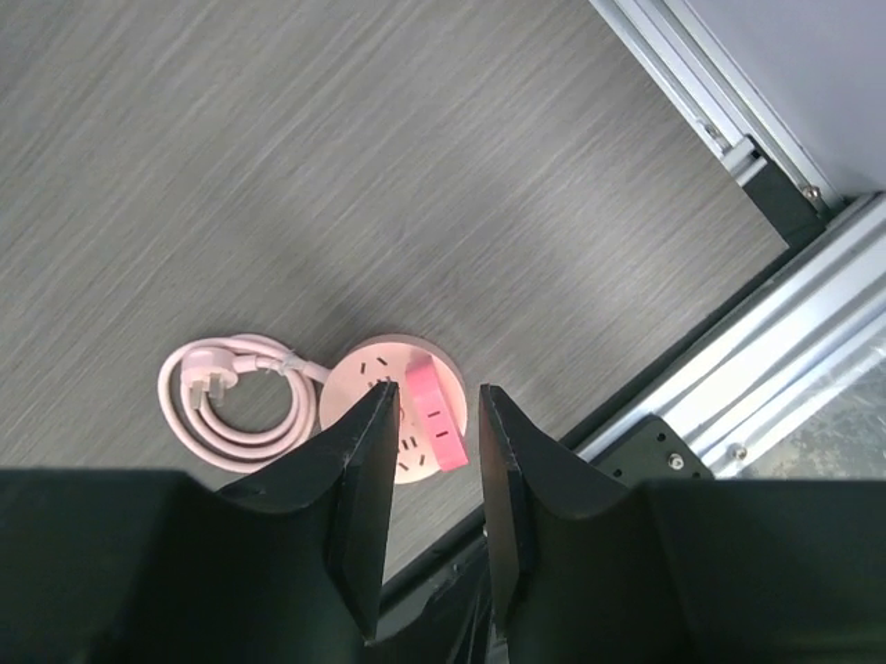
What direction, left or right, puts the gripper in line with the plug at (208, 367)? Left.
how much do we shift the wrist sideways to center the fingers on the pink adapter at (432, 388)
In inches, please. 0.2 in to the left.
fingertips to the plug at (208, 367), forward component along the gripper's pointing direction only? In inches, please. 5.1 in.
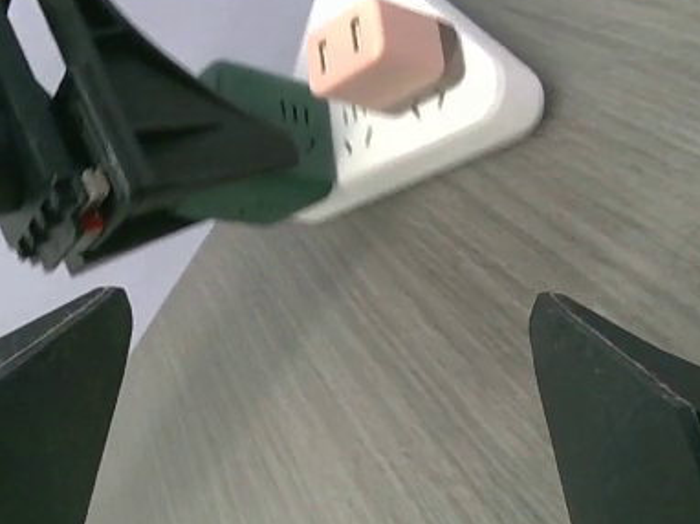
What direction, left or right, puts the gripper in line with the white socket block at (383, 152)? Right.
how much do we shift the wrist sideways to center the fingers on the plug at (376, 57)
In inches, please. 0.6 in to the right.
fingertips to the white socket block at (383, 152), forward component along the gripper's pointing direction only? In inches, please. 5.1 in.
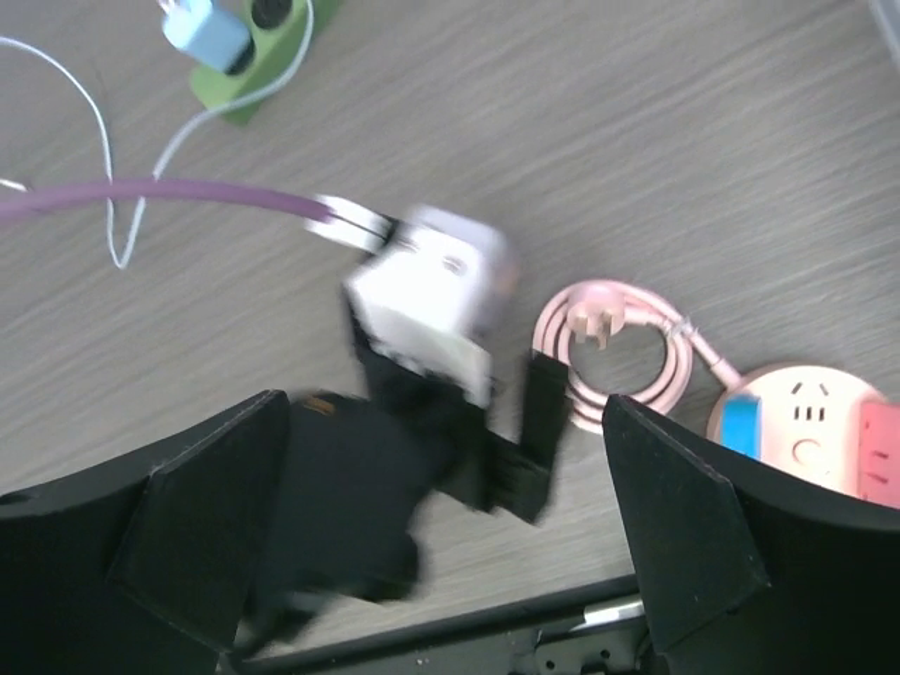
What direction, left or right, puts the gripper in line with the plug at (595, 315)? Right.
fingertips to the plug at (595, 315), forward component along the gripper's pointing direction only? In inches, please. 6.1 in.
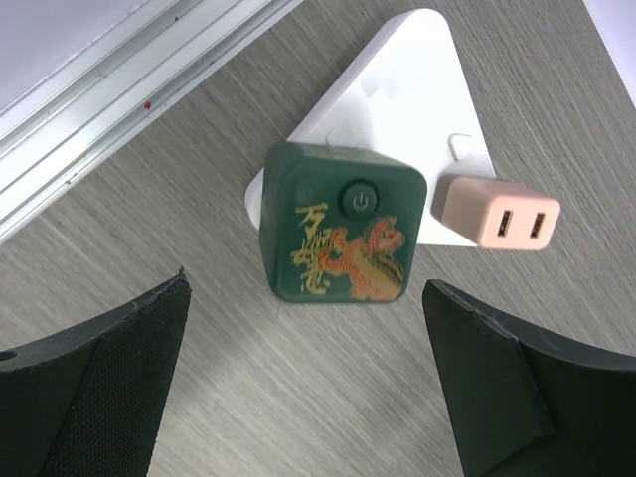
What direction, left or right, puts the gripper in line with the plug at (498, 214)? Right.
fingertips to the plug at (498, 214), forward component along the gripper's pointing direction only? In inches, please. 1.4 in.
